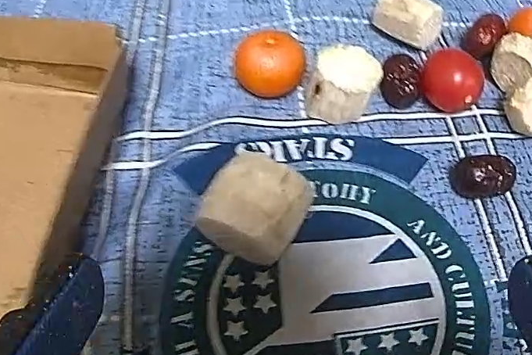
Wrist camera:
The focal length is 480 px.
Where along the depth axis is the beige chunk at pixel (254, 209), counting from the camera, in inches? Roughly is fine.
6 in
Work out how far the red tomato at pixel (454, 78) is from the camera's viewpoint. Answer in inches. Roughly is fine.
8 in
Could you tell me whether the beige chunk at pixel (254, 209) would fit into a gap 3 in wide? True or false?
True
